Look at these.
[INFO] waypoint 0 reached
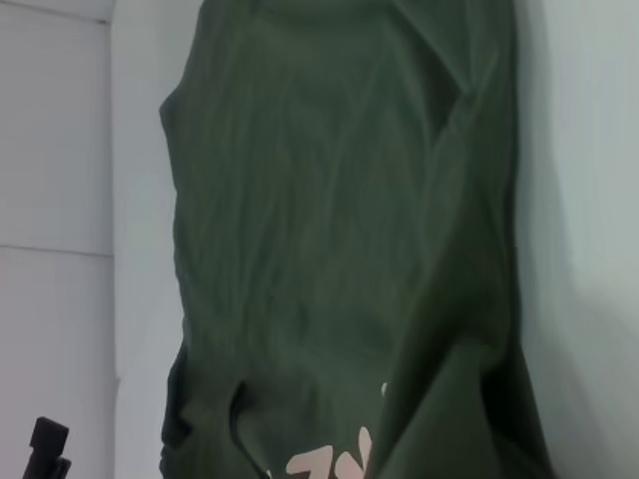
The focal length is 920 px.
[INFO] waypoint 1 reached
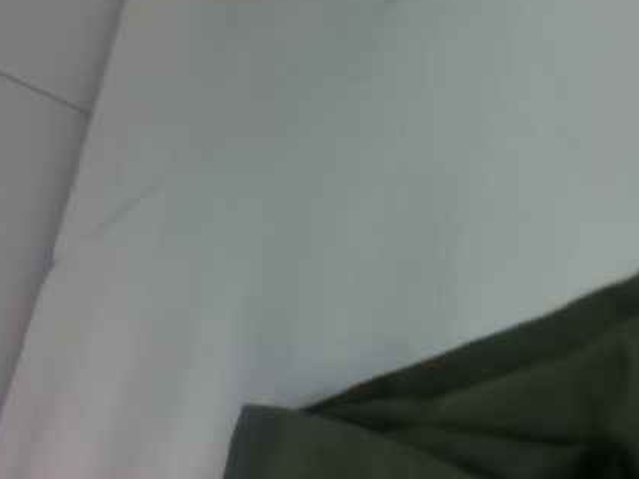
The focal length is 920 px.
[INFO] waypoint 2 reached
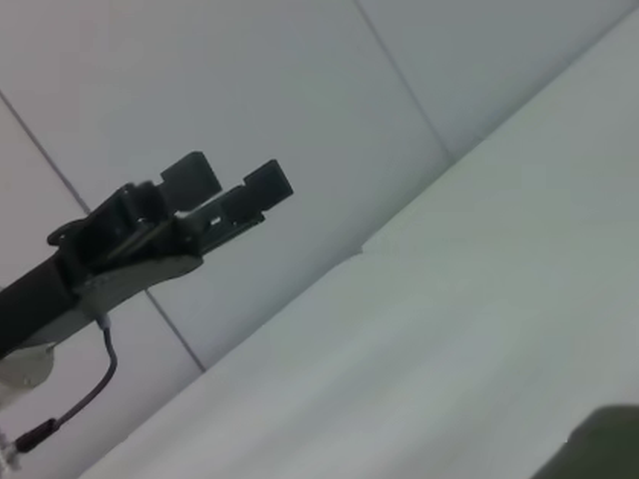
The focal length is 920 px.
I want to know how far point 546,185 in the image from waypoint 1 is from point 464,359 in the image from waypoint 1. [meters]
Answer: 0.073
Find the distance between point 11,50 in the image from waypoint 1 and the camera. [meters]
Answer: 1.029
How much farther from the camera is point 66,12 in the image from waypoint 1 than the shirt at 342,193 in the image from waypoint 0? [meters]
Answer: 0.607
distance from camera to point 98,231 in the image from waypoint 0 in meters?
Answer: 1.223
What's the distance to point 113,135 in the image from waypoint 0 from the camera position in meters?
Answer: 1.282
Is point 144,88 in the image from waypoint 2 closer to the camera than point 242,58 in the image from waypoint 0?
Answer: No
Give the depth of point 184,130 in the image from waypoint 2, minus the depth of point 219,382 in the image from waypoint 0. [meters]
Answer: 0.310
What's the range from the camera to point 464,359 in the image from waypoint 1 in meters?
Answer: 0.342
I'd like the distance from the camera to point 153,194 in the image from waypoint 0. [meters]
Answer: 0.977
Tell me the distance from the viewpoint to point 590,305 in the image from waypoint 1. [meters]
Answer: 0.297
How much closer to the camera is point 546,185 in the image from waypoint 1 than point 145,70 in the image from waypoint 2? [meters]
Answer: 0.588
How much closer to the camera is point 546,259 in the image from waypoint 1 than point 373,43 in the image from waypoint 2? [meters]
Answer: 0.722
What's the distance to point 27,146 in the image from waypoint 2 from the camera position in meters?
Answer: 0.883
